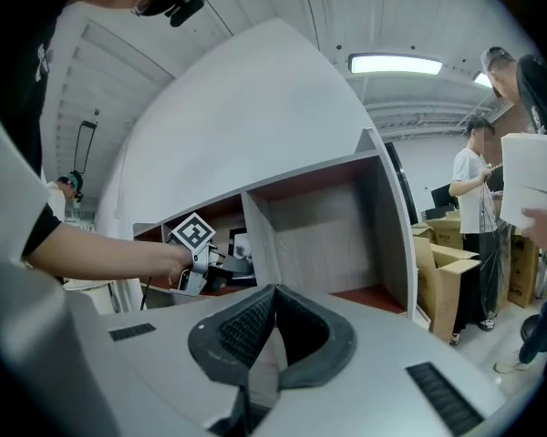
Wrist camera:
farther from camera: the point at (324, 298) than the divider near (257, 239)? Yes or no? No.
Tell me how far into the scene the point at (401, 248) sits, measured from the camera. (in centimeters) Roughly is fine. 17 cm.
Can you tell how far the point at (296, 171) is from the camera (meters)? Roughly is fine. 0.23 m.
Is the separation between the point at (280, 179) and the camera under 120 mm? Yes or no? No.
